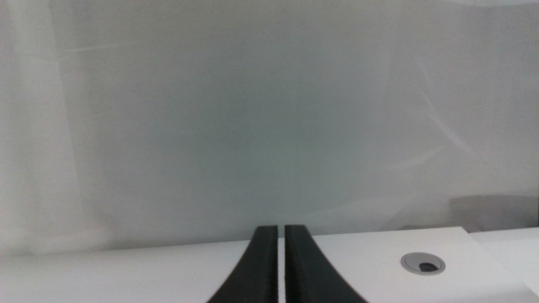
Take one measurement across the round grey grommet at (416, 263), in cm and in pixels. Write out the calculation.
Actual size: about 5.7 cm
Edge pixels: (401, 263), (445, 263)
Size in the image = 445 - 401 = 44 px
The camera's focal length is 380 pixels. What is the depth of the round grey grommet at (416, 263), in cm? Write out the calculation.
Depth = focal length * actual size / size in the image = 380 * 5.7 / 44 = 49.2 cm
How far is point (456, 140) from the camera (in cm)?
61.3
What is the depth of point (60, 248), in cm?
60.7
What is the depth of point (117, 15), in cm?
51.8
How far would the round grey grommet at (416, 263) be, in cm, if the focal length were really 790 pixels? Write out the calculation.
Depth = focal length * actual size / size in the image = 790 * 5.7 / 44 = 102.3 cm
